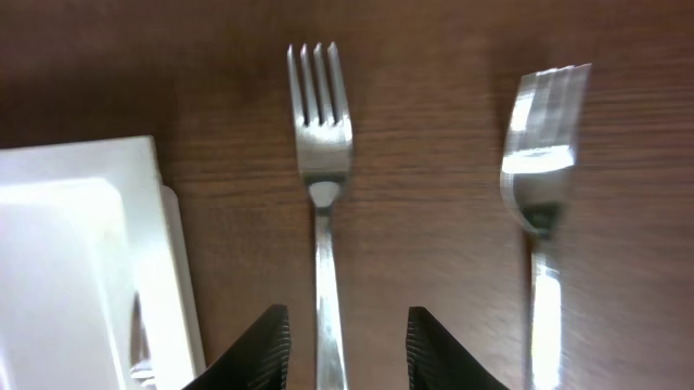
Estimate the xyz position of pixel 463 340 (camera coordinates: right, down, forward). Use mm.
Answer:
(59, 72, 172)

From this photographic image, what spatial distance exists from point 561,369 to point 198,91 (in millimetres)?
219

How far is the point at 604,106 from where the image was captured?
0.478 feet

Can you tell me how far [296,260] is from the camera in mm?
176

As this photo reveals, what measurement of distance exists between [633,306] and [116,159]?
22.3 centimetres

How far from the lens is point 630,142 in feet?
0.480

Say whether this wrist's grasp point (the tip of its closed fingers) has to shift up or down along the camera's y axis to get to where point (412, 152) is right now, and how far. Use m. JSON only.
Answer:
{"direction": "up", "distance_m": 0.054}

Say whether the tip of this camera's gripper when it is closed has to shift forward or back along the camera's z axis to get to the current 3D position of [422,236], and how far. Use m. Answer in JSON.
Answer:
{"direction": "forward", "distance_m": 0.071}

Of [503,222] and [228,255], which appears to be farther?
[228,255]

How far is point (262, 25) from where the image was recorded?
0.159 m

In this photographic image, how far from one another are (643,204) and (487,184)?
66mm

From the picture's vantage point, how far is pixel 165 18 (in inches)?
6.46

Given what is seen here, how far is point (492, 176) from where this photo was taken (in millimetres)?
156

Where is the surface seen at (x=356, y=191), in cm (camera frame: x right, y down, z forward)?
(0.6, -0.1, 16.6)

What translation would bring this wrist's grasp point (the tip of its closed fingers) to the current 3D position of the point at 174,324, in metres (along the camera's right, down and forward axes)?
(-0.064, 0.015, 0.037)

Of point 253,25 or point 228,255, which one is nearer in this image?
point 253,25

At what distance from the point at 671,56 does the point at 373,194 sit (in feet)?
0.433

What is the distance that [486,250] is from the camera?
0.533 feet

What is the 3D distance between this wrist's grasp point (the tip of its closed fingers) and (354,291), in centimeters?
8.1

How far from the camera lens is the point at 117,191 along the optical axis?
0.413 feet

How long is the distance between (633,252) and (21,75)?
12.09 inches

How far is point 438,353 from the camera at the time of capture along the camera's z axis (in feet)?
0.218

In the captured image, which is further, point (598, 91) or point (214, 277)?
point (214, 277)

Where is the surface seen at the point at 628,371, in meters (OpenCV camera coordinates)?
(0.133, 0.083, 0.163)

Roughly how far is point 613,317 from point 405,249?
10.0 centimetres
